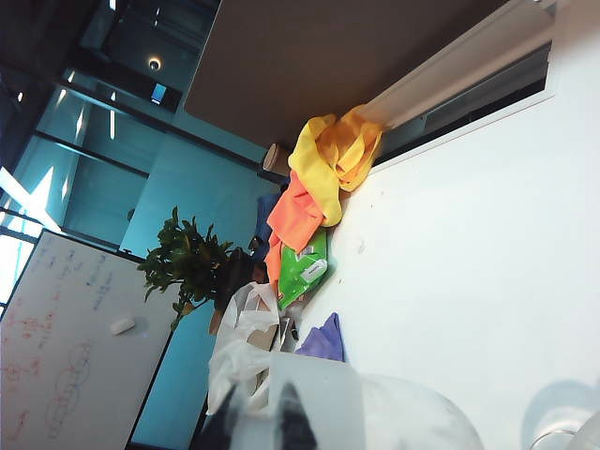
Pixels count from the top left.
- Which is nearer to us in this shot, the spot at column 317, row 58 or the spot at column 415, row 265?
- the spot at column 415, row 265
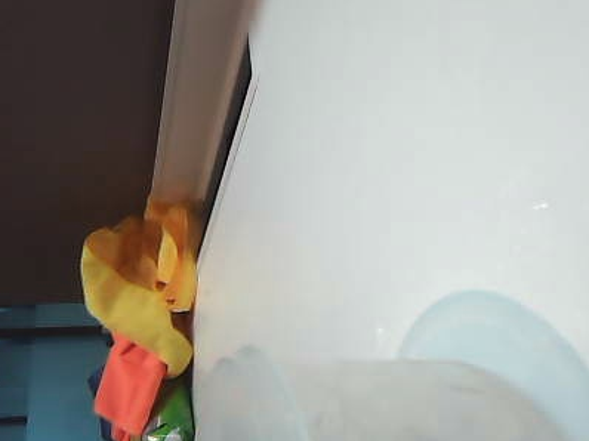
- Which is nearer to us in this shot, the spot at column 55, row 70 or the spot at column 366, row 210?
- the spot at column 366, row 210
